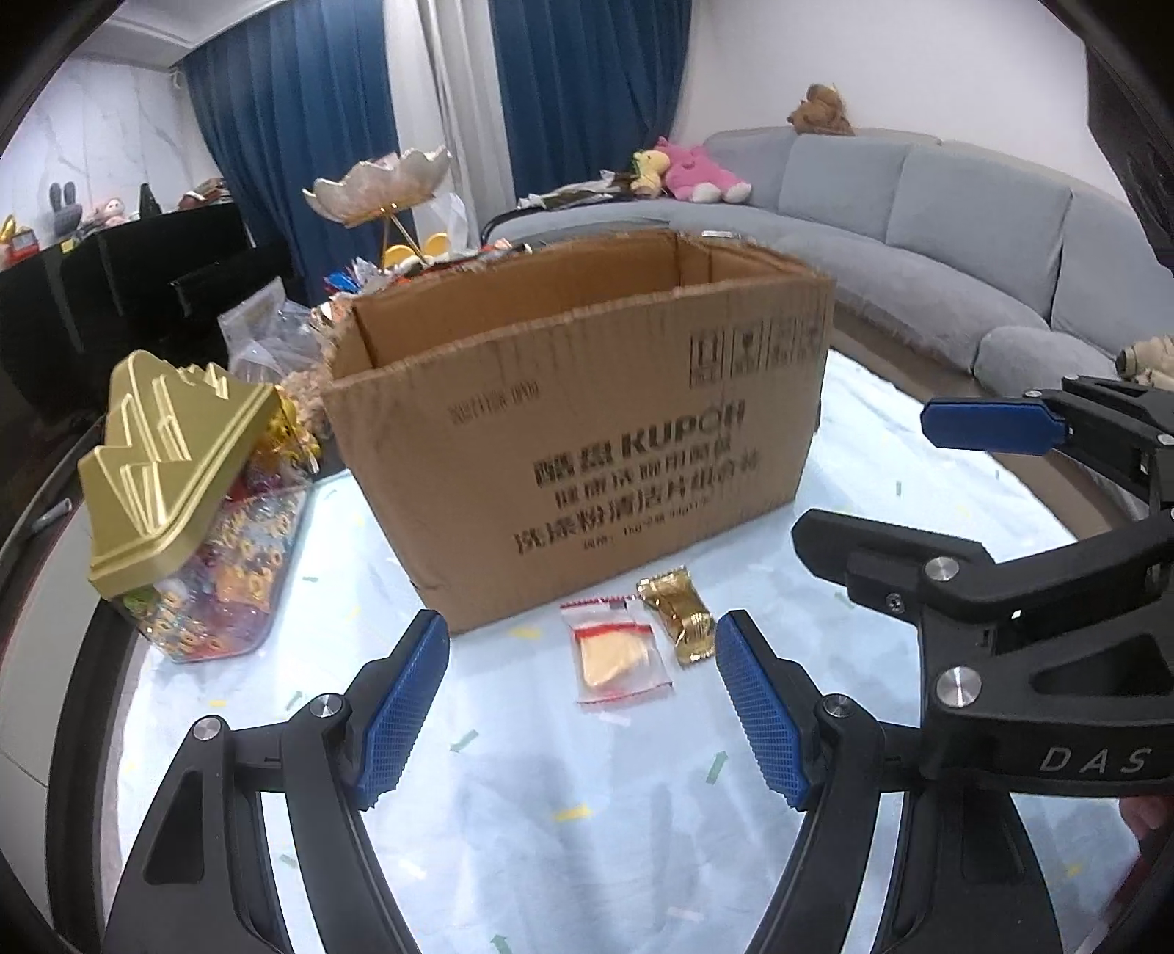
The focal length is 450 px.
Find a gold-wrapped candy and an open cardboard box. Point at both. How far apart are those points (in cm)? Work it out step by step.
Gold-wrapped candy: pixel (679, 613), depth ≈ 21.1 cm
Open cardboard box: pixel (588, 441), depth ≈ 17.9 cm
Offset across the image ≈ 9.1 cm
Depth offset = 21.1 - 17.9 = 3.2 cm
Total distance = √(offset across the image² + depth offset²) = √(9.1² + 3.2²) = 9.6 cm
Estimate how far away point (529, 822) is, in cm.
15.1
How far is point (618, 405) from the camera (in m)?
0.173
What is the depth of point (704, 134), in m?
2.071
